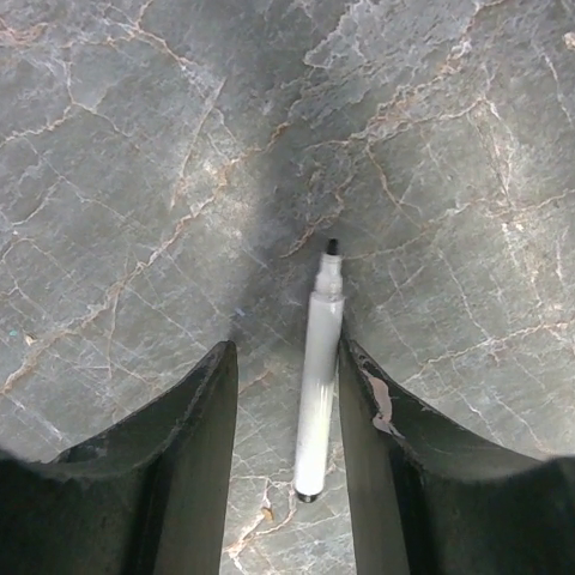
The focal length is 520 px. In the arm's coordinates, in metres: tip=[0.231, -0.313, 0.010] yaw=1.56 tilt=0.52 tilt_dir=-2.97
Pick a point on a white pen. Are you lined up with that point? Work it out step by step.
White pen: at (325, 298)
Going straight down, the gripper lands at: (288, 347)
Error right in the image ≈ 0.011 m
Error up in the image ≈ 0.017 m
Image right, in the arm's axes = (cos(yaw), sin(yaw)) = (cos(1.56), sin(1.56)) = (0.011, 1.000)
Image up, in the arm's axes = (-sin(yaw), cos(yaw)) = (-1.000, 0.011)
Move = error right × image right + error up × image up = 0.011 × (0.011, 1.000) + 0.017 × (-1.000, 0.011) = (-0.017, 0.011) m
Goal = tip + move = (0.231, -0.313) + (-0.017, 0.011) = (0.214, -0.302) m
Distance to move = √((-0.017)² + 0.011²) = 0.02025 m
Lined up (within 0.02 m)? 0.02025 ≥ 0.02, so no
